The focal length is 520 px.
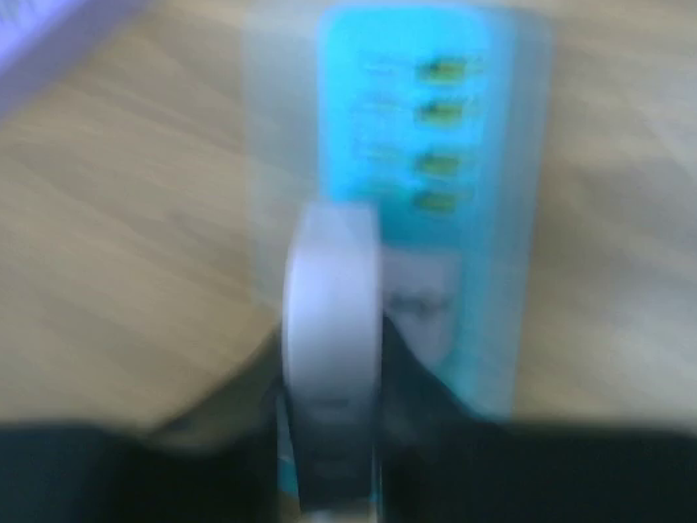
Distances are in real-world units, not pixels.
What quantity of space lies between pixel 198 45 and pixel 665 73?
0.468ft

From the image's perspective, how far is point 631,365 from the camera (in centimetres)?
16.6

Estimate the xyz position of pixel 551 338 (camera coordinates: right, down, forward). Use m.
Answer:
(0.067, 0.026, 0.171)

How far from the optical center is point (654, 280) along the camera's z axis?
0.154 m

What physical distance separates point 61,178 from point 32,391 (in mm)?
130

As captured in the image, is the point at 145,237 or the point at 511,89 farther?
the point at 145,237

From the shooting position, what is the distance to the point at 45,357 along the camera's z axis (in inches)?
10.42

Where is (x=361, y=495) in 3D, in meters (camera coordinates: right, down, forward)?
(0.003, 0.048, 0.108)

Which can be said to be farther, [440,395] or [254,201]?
[254,201]

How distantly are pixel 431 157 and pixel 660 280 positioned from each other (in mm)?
80

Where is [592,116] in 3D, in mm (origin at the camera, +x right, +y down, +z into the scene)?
(68, -41, 143)

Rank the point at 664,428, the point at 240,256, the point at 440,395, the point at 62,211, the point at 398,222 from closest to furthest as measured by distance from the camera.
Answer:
the point at 664,428 → the point at 440,395 → the point at 398,222 → the point at 240,256 → the point at 62,211

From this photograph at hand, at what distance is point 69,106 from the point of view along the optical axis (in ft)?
0.664

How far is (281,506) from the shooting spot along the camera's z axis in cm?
10.0

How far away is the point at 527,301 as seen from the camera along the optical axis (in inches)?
6.67

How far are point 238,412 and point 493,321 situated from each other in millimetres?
117

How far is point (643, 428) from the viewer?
0.033 m

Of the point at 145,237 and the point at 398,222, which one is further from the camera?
the point at 145,237

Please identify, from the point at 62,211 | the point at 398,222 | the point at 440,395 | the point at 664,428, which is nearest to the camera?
the point at 664,428

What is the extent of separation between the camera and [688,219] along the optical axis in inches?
5.69

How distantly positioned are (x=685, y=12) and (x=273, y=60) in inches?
4.60

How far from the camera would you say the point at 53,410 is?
27.9 centimetres

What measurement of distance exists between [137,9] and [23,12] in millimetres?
48
